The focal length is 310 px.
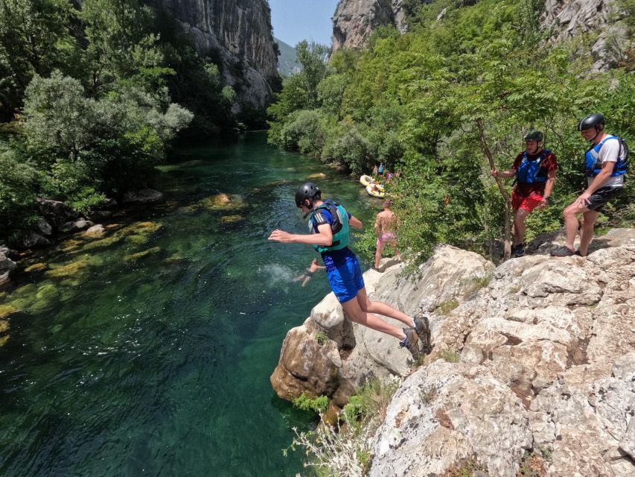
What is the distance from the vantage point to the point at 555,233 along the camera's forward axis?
581 cm

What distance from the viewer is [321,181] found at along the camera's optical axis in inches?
1024

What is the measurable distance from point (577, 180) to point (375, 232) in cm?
498

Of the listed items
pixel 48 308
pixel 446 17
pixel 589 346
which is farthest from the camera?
pixel 446 17

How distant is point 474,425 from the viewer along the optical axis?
285cm

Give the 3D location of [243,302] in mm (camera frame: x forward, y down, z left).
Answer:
(10688, 2183, 2528)

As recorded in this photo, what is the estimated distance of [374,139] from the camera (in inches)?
1005

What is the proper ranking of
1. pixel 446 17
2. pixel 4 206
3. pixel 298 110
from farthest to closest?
pixel 446 17 → pixel 298 110 → pixel 4 206

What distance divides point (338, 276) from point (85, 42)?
60.9 meters

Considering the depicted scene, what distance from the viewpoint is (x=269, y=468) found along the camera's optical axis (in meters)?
5.95

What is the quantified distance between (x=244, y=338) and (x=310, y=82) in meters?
52.0

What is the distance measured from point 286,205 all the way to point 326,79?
3902 cm

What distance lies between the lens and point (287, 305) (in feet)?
34.2

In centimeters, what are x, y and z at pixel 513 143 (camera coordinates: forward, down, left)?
(817, -249, -513)

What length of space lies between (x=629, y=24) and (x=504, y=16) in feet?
78.1

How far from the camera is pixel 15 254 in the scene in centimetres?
1386

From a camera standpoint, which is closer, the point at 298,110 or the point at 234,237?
the point at 234,237

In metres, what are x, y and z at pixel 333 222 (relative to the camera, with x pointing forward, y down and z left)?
(4.27, -0.22, -0.21)

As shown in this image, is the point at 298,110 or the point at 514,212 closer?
the point at 514,212

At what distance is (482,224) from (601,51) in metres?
19.6

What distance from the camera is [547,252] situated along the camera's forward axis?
5238 mm

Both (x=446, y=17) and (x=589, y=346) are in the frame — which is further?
(x=446, y=17)

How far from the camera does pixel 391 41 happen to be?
5059 cm
